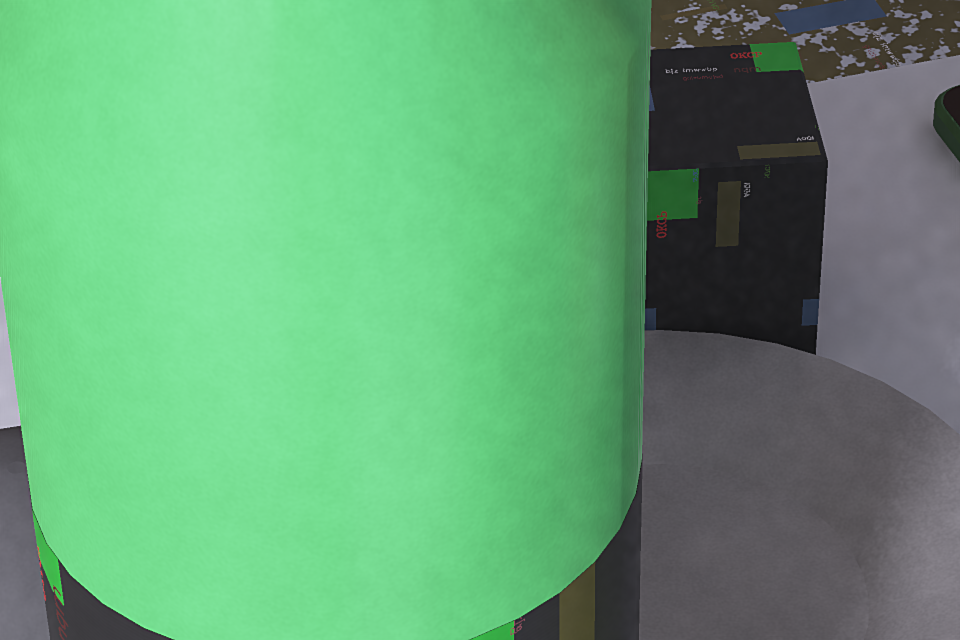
depth to the point at (409, 600) (mm): 414
the point at (666, 465) observed depth (mm): 679
Euclidean distance the point at (801, 368) to the point at (27, 520) (mm): 190
dist the point at (872, 598) to the point at (704, 402) (mm): 64
direct distance the point at (679, 563)–the point at (409, 600) (mm): 246
the point at (27, 520) depth (mm): 578
the point at (872, 598) z-depth (mm): 645
